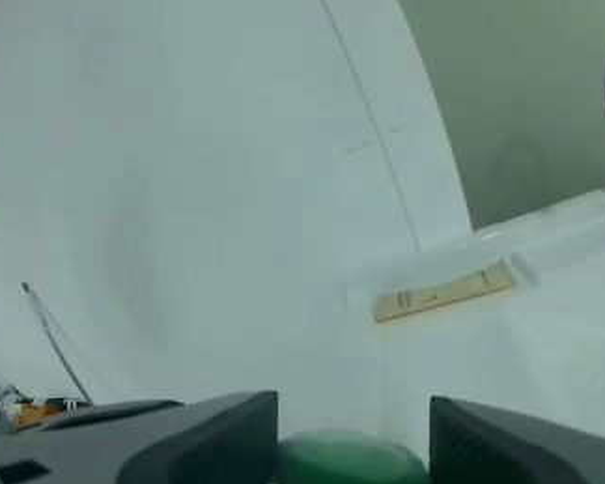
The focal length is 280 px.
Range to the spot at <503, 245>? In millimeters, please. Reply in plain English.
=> The scene depth at the spot at <503, 245> is 359 millimeters.
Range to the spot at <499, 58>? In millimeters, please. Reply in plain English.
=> The scene depth at the spot at <499, 58> is 433 millimeters.
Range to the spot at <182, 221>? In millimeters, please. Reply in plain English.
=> The scene depth at the spot at <182, 221> is 521 millimeters.
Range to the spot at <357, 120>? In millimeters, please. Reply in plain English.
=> The scene depth at the spot at <357, 120> is 382 millimeters.
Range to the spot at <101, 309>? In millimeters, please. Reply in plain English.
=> The scene depth at the spot at <101, 309> is 702 millimeters.
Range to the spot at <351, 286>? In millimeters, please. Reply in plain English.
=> The scene depth at the spot at <351, 286> is 460 millimeters.
